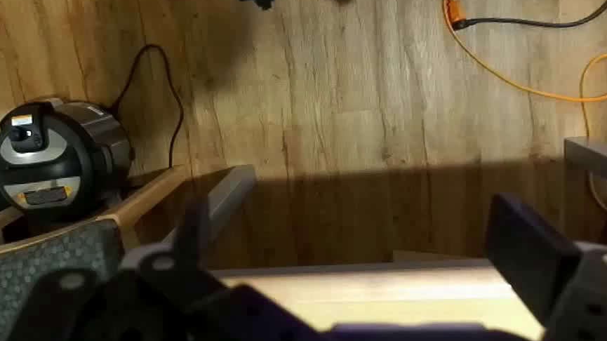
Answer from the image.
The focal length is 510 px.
How far does the camera sit from the cooker at (42, 153)?
[a] 114 centimetres [b] 222 centimetres

a

How far does the camera sit from the spot at pixel (365, 131)?
[a] 520 centimetres [b] 1025 centimetres [c] 134 centimetres [d] 264 centimetres

c

How far does the camera sit from the spot at pixel (59, 267)?
[a] 44 centimetres [b] 97 centimetres [c] 20 centimetres [d] 9 centimetres

b

How far does the camera sit from the spot at pixel (103, 106)?
[a] 263 centimetres [b] 945 centimetres [c] 138 centimetres [d] 498 centimetres

c

How far does the camera sit from the spot at pixel (391, 22)?
[a] 504 centimetres [b] 253 centimetres [c] 127 centimetres [d] 64 centimetres

c

How far does the camera sit from the spot at pixel (361, 169)?
[a] 136 centimetres [b] 97 centimetres

a

